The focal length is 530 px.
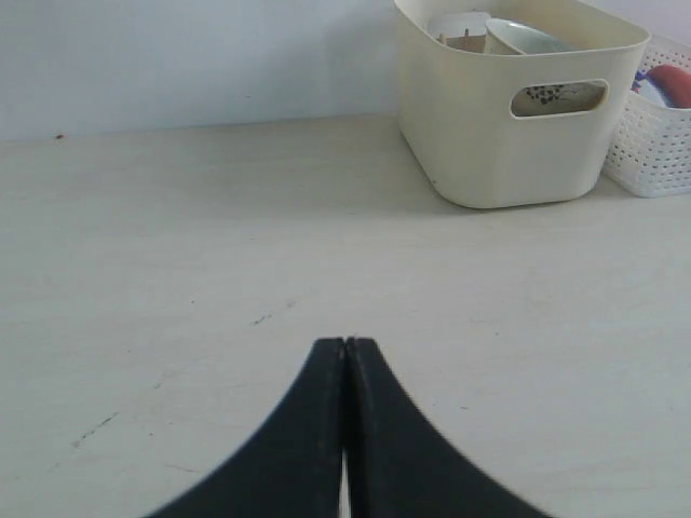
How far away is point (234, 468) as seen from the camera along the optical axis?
0.07m

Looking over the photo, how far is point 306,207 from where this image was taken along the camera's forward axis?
50.2 centimetres

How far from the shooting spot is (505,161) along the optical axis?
0.45 metres

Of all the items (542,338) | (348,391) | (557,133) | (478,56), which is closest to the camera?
(348,391)

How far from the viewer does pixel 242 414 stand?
1.033 ft

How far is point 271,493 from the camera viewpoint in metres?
0.06

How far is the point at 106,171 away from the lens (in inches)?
22.67

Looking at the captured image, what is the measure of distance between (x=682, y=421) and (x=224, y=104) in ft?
1.83

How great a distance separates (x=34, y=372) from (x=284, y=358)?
0.531ft

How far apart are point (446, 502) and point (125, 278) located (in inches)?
15.97

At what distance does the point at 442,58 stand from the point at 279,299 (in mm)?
230

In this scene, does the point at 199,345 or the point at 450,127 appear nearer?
the point at 199,345

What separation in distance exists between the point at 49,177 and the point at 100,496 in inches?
15.59

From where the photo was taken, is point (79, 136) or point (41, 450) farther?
point (79, 136)

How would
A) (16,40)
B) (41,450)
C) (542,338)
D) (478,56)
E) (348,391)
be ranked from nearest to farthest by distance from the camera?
(348,391)
(41,450)
(542,338)
(478,56)
(16,40)

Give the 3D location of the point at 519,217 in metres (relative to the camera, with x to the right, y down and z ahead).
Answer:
(0.158, -0.016, 0.479)

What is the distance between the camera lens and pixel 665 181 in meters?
0.49

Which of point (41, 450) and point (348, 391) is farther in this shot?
point (41, 450)

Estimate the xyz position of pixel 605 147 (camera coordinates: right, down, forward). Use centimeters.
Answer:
(23.0, -7.8, 47.2)

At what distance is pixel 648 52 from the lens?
644mm

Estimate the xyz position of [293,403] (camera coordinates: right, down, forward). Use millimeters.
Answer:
(-8, 27, 87)

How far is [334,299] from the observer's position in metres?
0.39

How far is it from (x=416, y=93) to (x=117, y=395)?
14.63 inches
